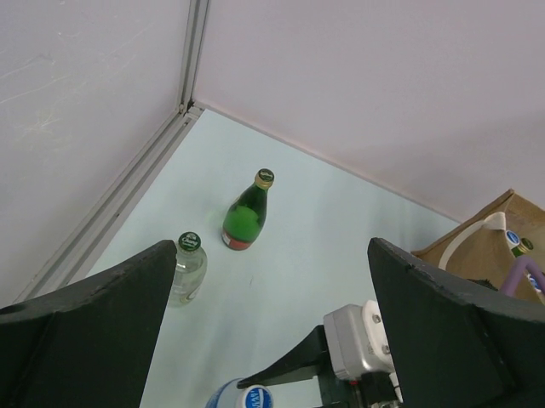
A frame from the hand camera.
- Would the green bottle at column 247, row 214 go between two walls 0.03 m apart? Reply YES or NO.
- NO.
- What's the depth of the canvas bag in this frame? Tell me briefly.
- Maybe 0.540 m.
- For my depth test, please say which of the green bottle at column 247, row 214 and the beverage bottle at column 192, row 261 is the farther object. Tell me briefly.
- Farther: the green bottle
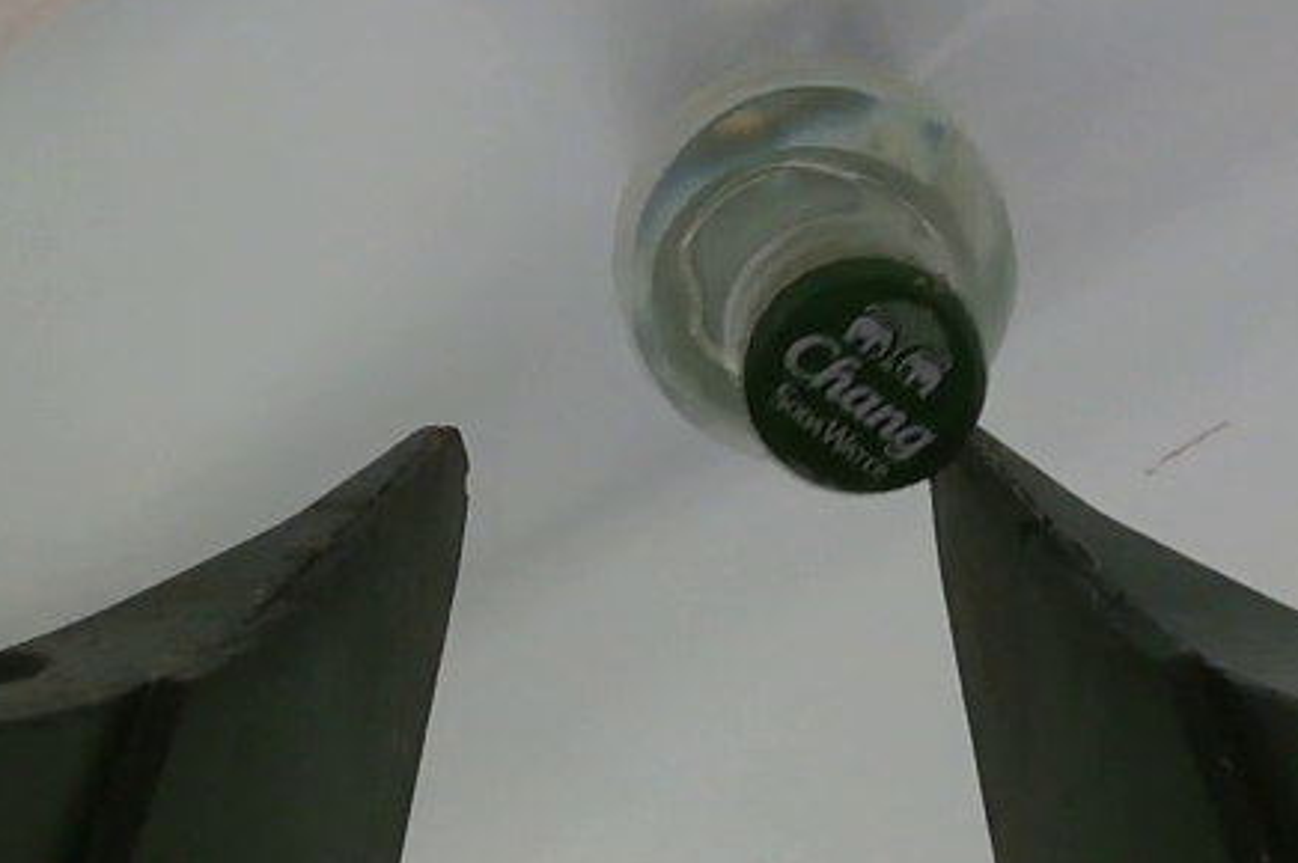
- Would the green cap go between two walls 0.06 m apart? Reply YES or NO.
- YES.
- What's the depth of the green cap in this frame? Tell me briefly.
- Maybe 0.122 m.
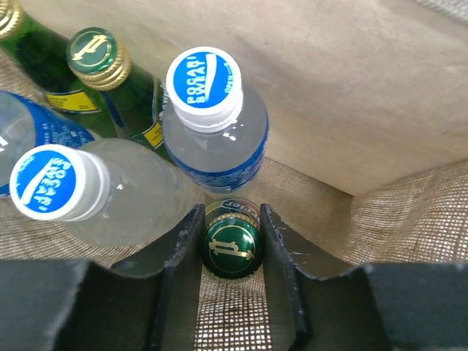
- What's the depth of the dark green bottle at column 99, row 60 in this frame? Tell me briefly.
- Maybe 0.137 m.
